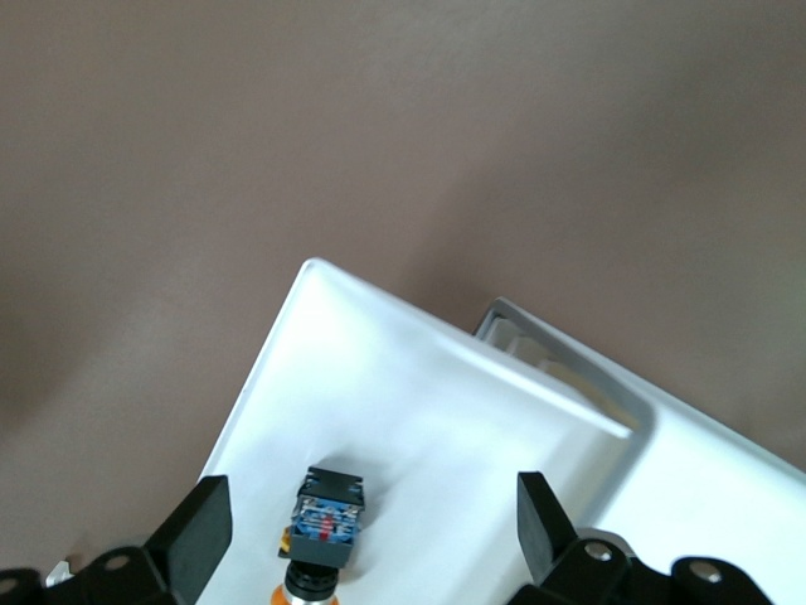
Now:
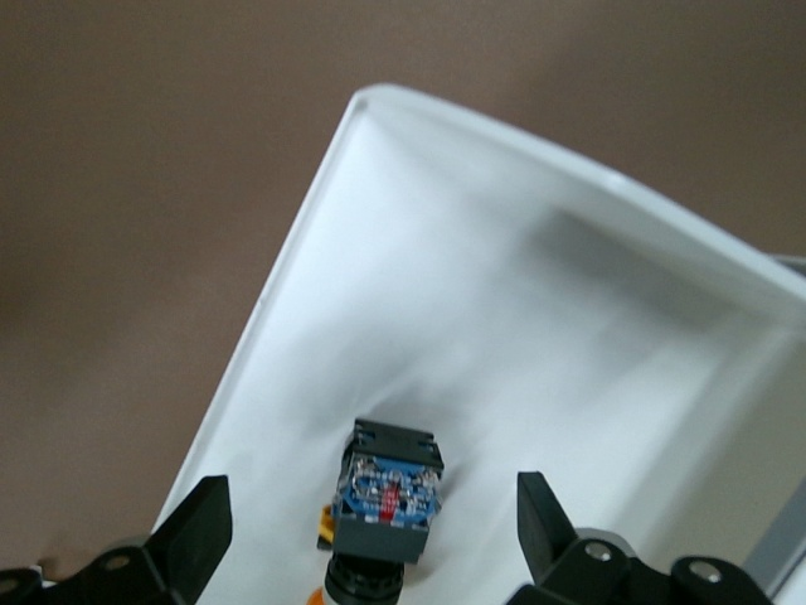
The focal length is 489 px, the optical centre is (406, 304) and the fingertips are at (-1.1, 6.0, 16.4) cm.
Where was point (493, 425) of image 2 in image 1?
[405, 474]
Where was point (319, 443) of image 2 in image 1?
[283, 482]
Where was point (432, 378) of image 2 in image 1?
[363, 441]
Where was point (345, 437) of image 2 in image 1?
[300, 480]
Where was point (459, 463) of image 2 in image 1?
[380, 498]
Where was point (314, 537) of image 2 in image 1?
[277, 549]
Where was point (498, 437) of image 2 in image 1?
[408, 482]
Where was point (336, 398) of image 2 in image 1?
[296, 452]
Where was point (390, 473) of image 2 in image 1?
[326, 508]
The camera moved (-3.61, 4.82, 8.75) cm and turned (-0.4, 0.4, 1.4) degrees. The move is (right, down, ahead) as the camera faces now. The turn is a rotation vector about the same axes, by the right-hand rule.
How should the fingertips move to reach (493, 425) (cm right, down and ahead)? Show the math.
Match in image 1: (405, 474)
Lens distortion: small
Without the rotation = (405, 474) rotated by (0.4, -0.4, -1.4) degrees = (406, 470)
Parallax in x = 406 - 493 = -87 px
Pixels from centre = 406 - 406 = 0 px
Depth = (focal length · move right - pixels from centre · move ahead) / parallax = (489 · (-3.61) - 0 · 8.75) / (-87) = (-1765.29 - 0) / (-87) = -1765.29 / (-87) = 20.3 cm
Right of the camera = (x - centre x) · depth / focal length = (493 - 406) · 20.3 / 489 = 3.6 cm
Down from the camera = (y - centre y) · depth / focal length = (425 - 304) · 20.3 / 489 = 5.0 cm
From the fingertips = (right, down, depth) - fingertips = (3.6, 5.0, 20.3) - (-1.1, 6.0, 16.4) = (4.7, -1.0, 3.9) cm
If I closed now, would that point be between the fingertips? no
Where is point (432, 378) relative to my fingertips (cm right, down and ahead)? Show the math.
Match in image 1: (363, 441)
Lens distortion: small
Without the rotation = (363, 441) rotated by (0.4, -0.4, -1.4) degrees = (363, 438)
Parallax in x = 363 - 432 = -69 px
Pixels from centre = 363 - 406 = -43 px
Depth = (focal length · move right - pixels from centre · move ahead) / parallax = (489 · (-3.61) - (-43) · 8.75) / (-69) = (-1765.29 - (-376.25)) / (-69) = -1389.04 / (-69) = 20.1 cm
Right of the camera = (x - centre x) · depth / focal length = (432 - 406) · 20.1 / 489 = 1.1 cm
Down from the camera = (y - centre y) · depth / focal length = (378 - 304) · 20.1 / 489 = 3.0 cm
From the fingertips = (right, down, depth) - fingertips = (1.1, 3.0, 20.1) - (-1.1, 6.0, 16.4) = (2.2, -3.0, 3.7) cm
If I closed now, would that point be between the fingertips? no
